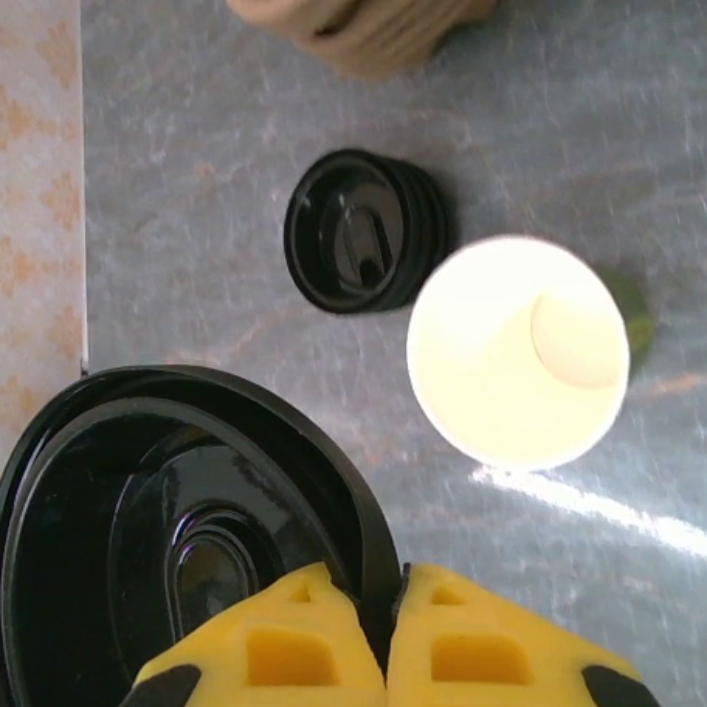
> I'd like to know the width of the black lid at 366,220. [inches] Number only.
3.8
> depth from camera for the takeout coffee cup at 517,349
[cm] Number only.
32.3
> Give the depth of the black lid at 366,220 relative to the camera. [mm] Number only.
338
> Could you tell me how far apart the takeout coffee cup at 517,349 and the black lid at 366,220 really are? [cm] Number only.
10.9
